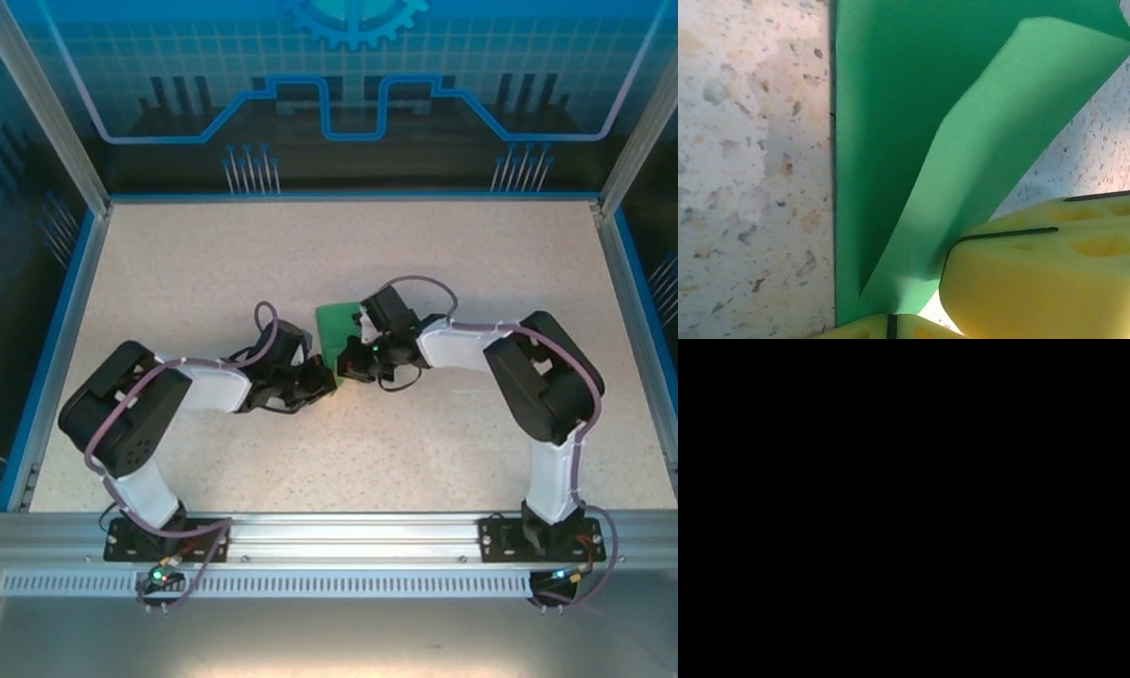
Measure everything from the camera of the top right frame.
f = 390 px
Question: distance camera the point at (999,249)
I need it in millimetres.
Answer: 75 mm.

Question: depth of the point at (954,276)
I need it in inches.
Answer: 3.2 in.

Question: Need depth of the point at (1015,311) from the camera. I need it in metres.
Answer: 0.070 m.

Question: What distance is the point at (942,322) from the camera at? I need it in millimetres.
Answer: 110 mm.

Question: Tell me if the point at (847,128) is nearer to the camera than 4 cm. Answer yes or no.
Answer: No.

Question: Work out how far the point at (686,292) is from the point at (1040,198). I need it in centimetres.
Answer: 11.5 cm.

